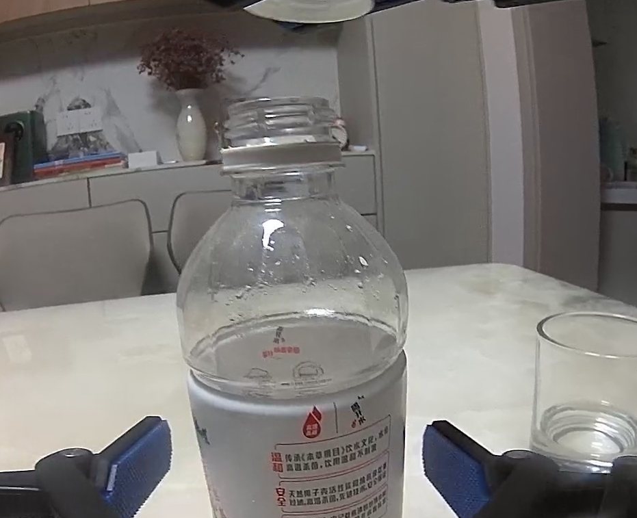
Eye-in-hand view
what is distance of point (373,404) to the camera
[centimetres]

Around 11 cm.

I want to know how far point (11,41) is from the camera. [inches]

Around 57 in.

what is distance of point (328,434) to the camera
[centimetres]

Around 11 cm.

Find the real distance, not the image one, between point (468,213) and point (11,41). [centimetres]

Around 167 cm.

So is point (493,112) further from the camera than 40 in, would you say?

Yes.

